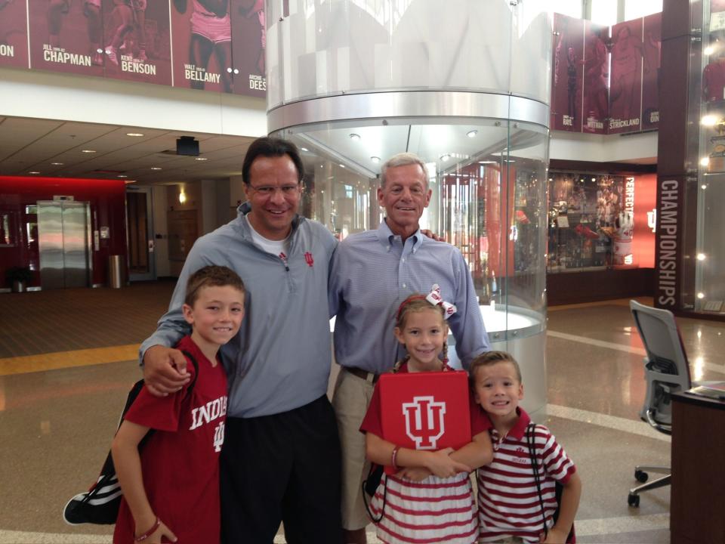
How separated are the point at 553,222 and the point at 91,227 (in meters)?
11.9

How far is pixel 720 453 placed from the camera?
241 centimetres

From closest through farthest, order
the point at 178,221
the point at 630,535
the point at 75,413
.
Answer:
the point at 630,535 < the point at 75,413 < the point at 178,221

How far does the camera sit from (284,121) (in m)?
3.46

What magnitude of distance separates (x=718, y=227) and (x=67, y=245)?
14.7m

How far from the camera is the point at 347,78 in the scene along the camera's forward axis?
3.24 metres

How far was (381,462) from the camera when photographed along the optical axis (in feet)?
5.73

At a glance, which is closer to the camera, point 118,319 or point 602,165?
point 118,319

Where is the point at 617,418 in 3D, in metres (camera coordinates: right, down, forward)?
(1.91, 1.10, 4.54)

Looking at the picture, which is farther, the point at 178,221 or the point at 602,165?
the point at 178,221

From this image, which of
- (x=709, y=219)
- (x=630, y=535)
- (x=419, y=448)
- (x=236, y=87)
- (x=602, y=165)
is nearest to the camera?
(x=419, y=448)

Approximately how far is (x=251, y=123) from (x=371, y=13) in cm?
535

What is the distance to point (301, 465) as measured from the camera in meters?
1.87

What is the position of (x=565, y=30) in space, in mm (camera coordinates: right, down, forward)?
(3730, -4438, 11148)

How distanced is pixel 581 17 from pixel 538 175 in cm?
1057

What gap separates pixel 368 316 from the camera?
2.03m

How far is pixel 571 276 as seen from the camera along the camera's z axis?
11531mm

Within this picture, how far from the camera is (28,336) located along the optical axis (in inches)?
334

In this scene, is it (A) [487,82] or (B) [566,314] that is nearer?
(A) [487,82]

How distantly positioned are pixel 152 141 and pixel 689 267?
28.3 feet

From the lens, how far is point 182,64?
292 inches

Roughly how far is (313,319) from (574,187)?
37.8ft

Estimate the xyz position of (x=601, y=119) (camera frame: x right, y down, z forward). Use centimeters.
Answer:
(461, -293, 1168)
